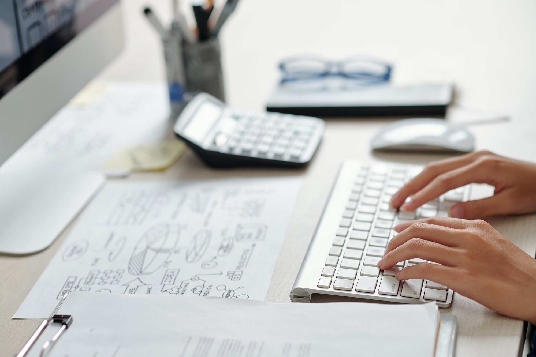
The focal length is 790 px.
Report the depth value at the yellow sticky note near <145, 157>. I need it in centimeters.
=> ~81.7 centimeters
Which is at a greater distance from the camera, the calculator or the eyeglasses?
=> the eyeglasses
Pick the farther one: the spot at pixel <423, 69> or the white keyboard near <367, 238>.
=> the spot at pixel <423, 69>
How far off is the paper with sketches near <172, 241> from whoever took this picture, in centimeters?
=> ~68.3 centimeters
Is the white computer mouse farther from the camera than the spot at pixel <430, 31>?
=> no
What's the camera's distance to the spot at pixel <96, 299>, in centimeters?
=> ~60.2 centimeters
the depth at the spot at pixel <463, 303>, in centimeters?
=> ~59.2 centimeters
